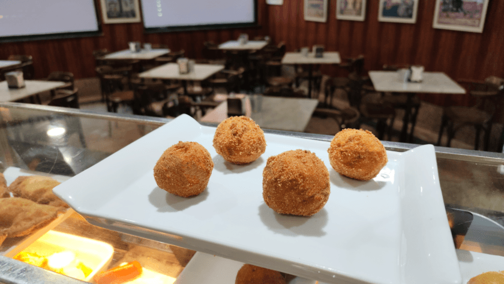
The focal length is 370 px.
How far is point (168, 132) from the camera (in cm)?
38.3
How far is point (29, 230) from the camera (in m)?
0.36
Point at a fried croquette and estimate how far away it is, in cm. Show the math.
Location: (296, 183)
Endpoints: (263, 172), (329, 194)
Size in pixels = sqrt((329 - 263)**2 + (194 - 172)**2) = 70 px
True size ~ 5.9 cm
Depth = focal length * true size / size in pixels = 370 * 5.9 / 70 = 31.2 cm
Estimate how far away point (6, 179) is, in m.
0.40
